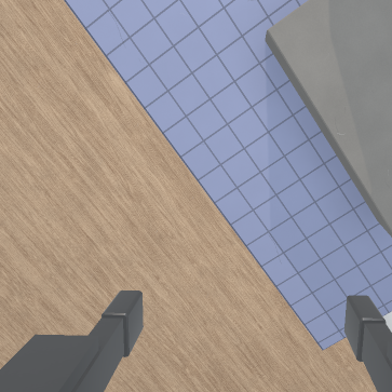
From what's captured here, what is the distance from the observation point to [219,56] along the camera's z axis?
0.329m

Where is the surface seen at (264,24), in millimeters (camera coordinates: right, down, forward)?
(52, -130, 318)

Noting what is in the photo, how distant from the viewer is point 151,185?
1.331 metres

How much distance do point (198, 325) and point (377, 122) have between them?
4.202ft

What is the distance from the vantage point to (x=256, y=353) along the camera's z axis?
1.438 m

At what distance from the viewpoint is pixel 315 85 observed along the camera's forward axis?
0.261 meters

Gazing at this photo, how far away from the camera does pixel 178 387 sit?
4.972 feet

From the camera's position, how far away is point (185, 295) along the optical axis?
4.641 ft

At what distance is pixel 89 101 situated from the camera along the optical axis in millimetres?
1290

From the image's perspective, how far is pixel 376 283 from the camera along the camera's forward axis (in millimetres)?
358

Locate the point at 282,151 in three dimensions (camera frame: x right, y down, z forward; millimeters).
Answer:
(71, -37, 341)

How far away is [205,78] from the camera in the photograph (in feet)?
1.098

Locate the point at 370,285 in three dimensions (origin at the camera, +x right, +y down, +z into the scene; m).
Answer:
(0.158, 0.081, 0.360)

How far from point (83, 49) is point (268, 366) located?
118.0 cm
